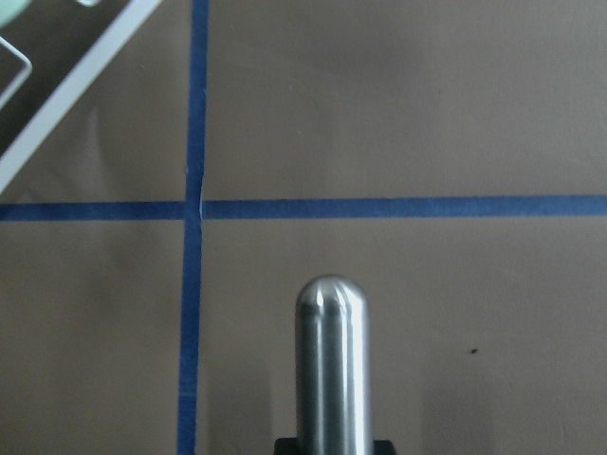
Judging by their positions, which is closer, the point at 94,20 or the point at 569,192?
the point at 569,192

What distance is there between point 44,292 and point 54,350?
1.23 inches

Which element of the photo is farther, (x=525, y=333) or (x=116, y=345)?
(x=116, y=345)

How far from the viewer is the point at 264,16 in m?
0.23

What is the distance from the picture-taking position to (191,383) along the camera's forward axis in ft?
0.72

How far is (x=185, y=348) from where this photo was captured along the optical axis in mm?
222

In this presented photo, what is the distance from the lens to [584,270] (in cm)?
19.9

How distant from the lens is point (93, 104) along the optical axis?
0.24m

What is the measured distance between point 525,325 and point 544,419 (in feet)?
0.14

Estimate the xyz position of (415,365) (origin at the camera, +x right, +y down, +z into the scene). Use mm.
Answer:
(52, 63, 205)

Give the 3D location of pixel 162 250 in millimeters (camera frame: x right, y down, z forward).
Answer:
(-73, 11, 229)

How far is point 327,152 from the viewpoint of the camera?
22.1 cm

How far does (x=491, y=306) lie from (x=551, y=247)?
0.04 metres

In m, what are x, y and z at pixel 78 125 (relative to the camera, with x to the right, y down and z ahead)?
(-0.124, -0.057, 0.242)

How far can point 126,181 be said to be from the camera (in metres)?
0.23

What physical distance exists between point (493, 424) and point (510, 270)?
0.229ft

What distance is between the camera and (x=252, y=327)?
0.716 feet

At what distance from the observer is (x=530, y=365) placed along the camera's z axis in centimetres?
19.8

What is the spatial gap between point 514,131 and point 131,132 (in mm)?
194

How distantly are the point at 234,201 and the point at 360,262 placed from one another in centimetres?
7.1

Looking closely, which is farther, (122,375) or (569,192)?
(122,375)
